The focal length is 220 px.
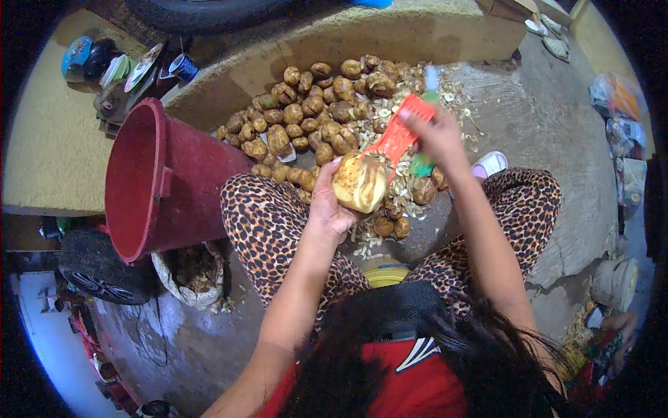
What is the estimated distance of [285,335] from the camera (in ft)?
0.935

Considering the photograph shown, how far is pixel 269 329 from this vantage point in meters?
0.287

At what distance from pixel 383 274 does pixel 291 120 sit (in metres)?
0.591

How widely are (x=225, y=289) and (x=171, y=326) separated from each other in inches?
26.29

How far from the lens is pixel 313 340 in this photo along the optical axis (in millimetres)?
243

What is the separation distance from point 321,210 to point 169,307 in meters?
1.316

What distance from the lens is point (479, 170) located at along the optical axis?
58.9 centimetres

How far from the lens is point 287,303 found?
0.296 meters

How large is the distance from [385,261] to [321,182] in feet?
1.740

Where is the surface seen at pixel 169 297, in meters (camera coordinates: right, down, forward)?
(-1.011, 0.557, 0.956)

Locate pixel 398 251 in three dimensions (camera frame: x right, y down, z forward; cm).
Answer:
(23.4, 15.5, 73.4)

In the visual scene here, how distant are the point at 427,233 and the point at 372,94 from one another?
525 mm

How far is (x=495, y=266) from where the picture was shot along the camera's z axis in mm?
213

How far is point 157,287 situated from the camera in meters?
1.007

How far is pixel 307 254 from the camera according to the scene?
0.309 meters

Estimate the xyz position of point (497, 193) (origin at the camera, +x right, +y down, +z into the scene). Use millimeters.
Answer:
(332, -29, 340)

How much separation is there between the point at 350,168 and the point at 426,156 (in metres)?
0.111

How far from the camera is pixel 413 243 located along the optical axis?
2.369 feet
